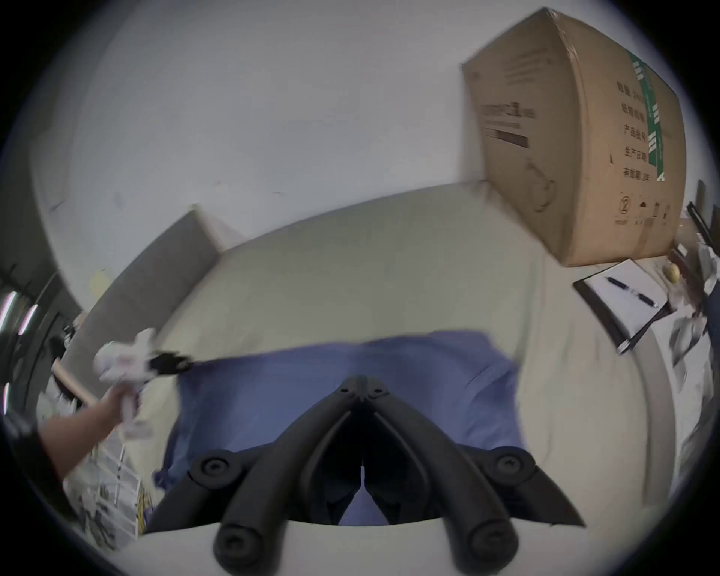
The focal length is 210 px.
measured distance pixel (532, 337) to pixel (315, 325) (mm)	381
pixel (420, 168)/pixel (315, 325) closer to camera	pixel (315, 325)
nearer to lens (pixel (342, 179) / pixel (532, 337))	pixel (532, 337)
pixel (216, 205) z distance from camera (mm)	999
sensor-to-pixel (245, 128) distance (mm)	704
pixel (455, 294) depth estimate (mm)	354
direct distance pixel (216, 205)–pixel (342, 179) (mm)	775
